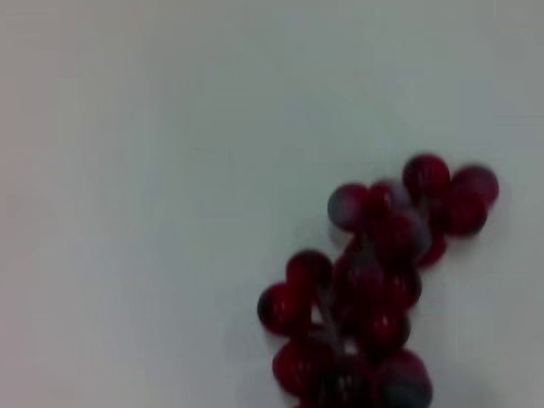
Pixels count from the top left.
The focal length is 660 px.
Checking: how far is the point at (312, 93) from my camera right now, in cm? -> About 26.8 centimetres.
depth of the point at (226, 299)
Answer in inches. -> About 9.6 inches.
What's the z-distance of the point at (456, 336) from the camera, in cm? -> About 22.9 centimetres.
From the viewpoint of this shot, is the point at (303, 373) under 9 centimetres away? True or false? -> False.
